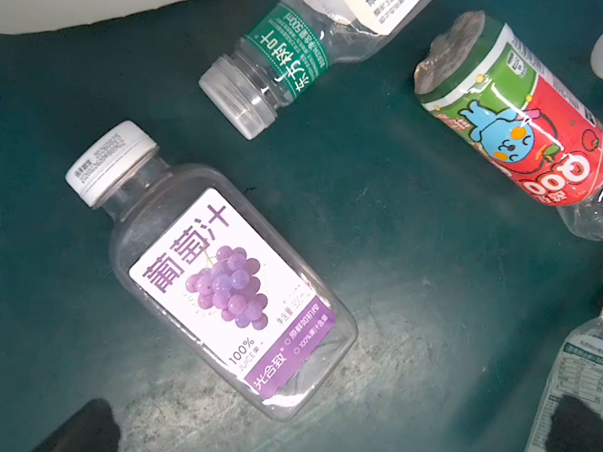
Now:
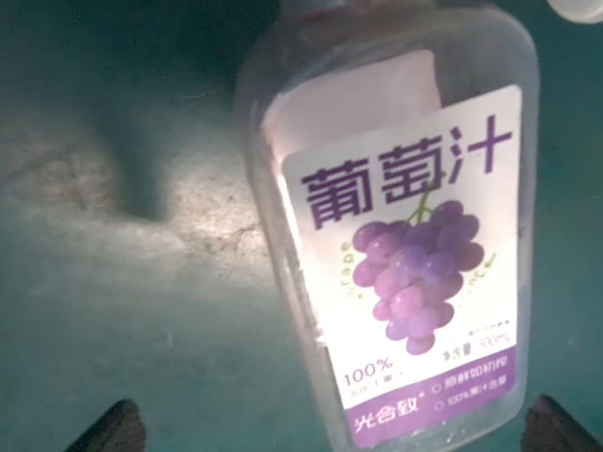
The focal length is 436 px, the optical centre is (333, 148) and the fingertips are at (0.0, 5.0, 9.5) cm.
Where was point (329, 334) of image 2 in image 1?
[204, 339]
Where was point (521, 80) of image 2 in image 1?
[212, 184]
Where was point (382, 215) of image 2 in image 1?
[191, 271]
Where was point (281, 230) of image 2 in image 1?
[149, 299]
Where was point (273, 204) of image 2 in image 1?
[138, 291]
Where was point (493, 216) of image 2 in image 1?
[249, 243]
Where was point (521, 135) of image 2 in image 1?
[231, 203]
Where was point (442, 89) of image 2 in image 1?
[178, 208]
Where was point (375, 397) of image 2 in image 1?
[256, 363]
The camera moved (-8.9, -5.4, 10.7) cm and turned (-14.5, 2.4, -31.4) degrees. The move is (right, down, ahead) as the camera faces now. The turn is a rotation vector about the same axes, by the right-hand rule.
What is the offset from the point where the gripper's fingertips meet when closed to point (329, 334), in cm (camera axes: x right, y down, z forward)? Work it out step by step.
Same point in image 1: (204, 339)
Lens distortion: small
Without the rotation = (204, 339) rotated by (14.5, -2.4, 31.4) degrees = (143, 131)
Shift in y = 131 − 334 = -203 px
Pixels from centre = 131 − 148 = -17 px
Depth = (focal length × move down − pixels from centre × move ahead) / shift = (436 × (-5.4) − (-17) × 10.7) / (-203) = (-2354.4 − (-181.9)) / (-203) = -2172.5 / (-203) = 10.7 cm
Right of the camera ≈ -0.1 cm
Down from the camera ≈ 4.3 cm
From the fingertips = (right, down, depth) − fingertips = (-0.1, 4.3, 10.7) − (0.0, 5.0, 9.5) = (-0.1, -0.7, 1.2) cm
Would closing now pinch that exact spot? maybe
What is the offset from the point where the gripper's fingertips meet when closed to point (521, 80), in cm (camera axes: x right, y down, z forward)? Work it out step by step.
Same point in image 1: (212, 184)
Lens distortion: small
Without the rotation = (212, 184) rotated by (14.5, -2.4, 31.4) degrees = (218, 1)
Shift in x = 218 − 521 = -303 px
Pixels from centre = 218 − 333 = -115 px
Depth = (focal length × move right − pixels from centre × move ahead) / shift = (436 × (-8.9) − (-115) × 10.7) / (-303) = (-3880.4 − (-1230.5)) / (-303) = -2649.9 / (-303) = 8.7 cm
Right of the camera = (x − centre x) × depth / focal length = (521 − 333) × 8.7 / 436 = 3.8 cm
Down from the camera = (y − centre y) × depth / focal length = (80 − 148) × 8.7 / 436 = -1.4 cm
From the fingertips = (right, down, depth) − fingertips = (3.8, -1.4, 8.7) − (0.0, 5.0, 9.5) = (3.8, -6.4, -0.8) cm
Would closing now pinch that exact spot? no
